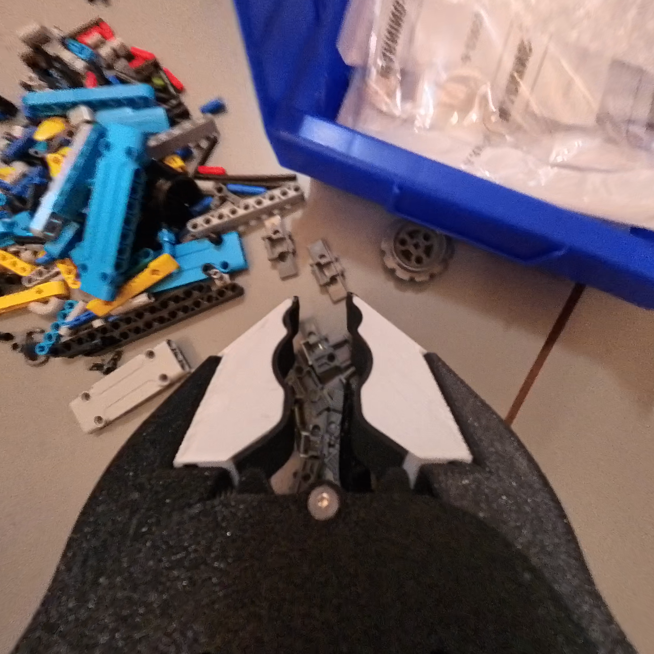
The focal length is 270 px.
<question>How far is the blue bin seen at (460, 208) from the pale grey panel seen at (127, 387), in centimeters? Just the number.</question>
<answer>20.0</answer>
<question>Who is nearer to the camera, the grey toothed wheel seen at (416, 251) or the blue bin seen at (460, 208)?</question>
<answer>blue bin</answer>
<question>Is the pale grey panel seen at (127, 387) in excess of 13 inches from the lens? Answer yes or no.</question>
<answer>No.</answer>
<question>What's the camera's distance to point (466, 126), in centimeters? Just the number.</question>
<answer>13.2</answer>
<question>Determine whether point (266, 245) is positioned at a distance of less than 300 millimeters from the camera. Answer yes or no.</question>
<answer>Yes.</answer>
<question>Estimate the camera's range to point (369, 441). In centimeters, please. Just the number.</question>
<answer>7.0</answer>
